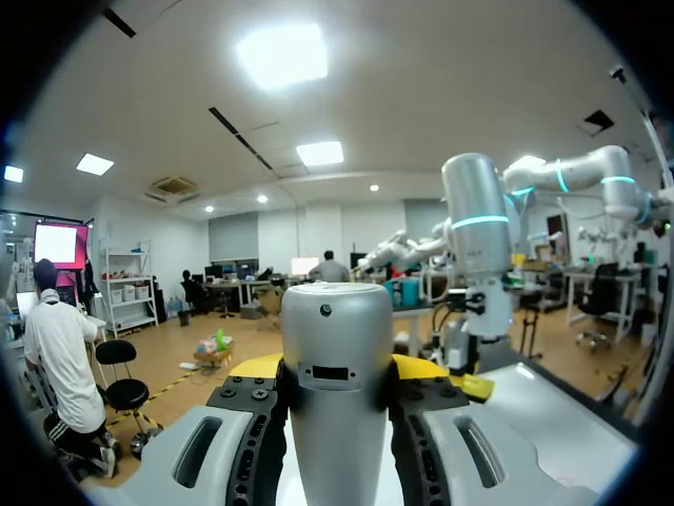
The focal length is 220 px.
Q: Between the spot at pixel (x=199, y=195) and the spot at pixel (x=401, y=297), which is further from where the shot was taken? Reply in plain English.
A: The more distant is the spot at pixel (x=199, y=195).
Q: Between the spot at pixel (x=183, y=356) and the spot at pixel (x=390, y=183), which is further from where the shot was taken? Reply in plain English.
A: The more distant is the spot at pixel (x=390, y=183).
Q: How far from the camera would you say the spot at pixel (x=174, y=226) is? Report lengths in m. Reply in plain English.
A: Around 4.10 m.
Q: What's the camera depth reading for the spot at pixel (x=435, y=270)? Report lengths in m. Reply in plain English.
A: It's roughly 4.45 m from the lens.
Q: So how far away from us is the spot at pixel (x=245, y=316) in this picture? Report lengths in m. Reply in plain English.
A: 4.20 m from the camera.
